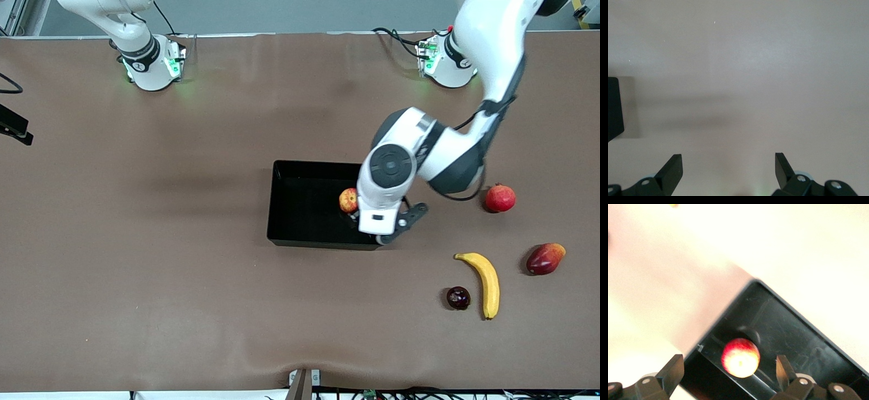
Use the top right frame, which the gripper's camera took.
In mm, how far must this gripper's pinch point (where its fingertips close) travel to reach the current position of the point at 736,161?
541

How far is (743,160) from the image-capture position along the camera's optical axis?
2.175 ft

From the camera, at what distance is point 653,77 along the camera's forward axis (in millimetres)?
601

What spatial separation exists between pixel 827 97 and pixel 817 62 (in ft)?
0.473

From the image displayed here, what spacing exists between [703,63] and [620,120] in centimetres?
38.7

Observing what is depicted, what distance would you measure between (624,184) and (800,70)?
0.875 metres

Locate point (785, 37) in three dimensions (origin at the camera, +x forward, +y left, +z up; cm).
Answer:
(58.0, -17.1, 22.4)

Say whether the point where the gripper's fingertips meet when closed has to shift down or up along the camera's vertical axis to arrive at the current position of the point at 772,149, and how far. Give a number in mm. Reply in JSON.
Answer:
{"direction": "down", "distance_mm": 150}

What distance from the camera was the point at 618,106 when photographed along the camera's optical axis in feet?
1.942

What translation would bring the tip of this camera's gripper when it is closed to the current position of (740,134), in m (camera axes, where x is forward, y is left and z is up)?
(0.479, -0.014, -0.086)

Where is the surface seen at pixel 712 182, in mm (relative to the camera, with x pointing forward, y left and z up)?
(679, 117, -362)

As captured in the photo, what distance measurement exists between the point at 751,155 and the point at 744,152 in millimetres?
32

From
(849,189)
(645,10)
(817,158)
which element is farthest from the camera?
(817,158)

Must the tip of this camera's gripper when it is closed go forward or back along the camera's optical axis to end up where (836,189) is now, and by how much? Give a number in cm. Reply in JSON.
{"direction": "back", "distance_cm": 7.3}

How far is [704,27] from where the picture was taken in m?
0.572

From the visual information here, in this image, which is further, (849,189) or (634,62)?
(634,62)

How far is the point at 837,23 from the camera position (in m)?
0.572

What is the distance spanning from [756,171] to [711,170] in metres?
0.193

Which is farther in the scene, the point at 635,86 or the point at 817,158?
the point at 817,158

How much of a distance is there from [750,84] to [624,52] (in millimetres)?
487

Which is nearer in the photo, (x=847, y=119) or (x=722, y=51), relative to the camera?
(x=722, y=51)

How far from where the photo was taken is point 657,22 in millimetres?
568

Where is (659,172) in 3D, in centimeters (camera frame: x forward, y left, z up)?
(12.4, 6.4, -5.8)

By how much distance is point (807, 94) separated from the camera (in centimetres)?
61.6

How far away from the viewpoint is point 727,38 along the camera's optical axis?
0.579 m

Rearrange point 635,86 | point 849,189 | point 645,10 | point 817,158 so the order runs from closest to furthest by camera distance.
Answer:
point 849,189 → point 645,10 → point 635,86 → point 817,158

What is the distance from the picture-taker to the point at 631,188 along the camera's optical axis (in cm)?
10.7
